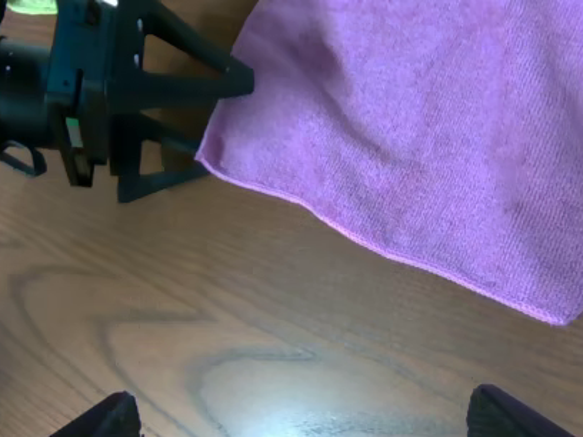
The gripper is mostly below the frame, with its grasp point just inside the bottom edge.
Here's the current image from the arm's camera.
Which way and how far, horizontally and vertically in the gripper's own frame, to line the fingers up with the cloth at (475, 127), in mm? right: 104 millimetres / up: 27 millimetres
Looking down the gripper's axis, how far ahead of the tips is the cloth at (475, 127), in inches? roughly 8.1 inches
